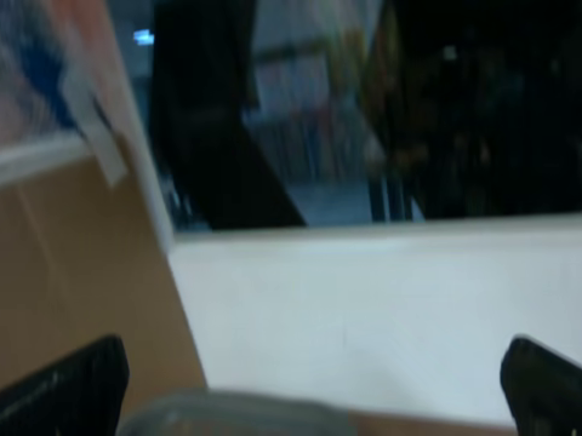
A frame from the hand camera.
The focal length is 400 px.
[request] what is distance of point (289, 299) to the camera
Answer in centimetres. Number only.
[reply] 75.7
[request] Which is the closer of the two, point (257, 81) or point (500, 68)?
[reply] point (500, 68)
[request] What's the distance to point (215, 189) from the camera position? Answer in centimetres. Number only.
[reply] 77.0
